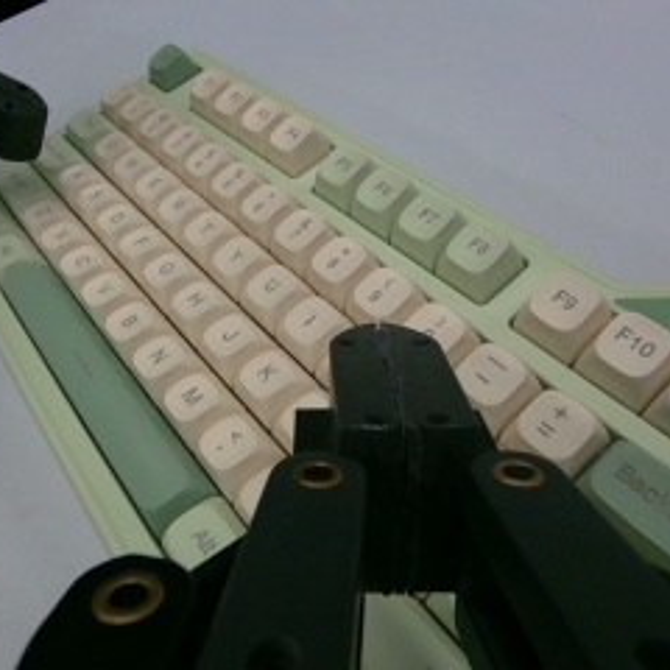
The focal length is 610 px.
[request] Does the keyboard @ <210, 230> appear somewhere other than left of the photo's centre?
[reply] No.
[request] Which half of the picture (right or left) would you mask so that the green space bar @ <163, 481> disappears?
[reply] Left.
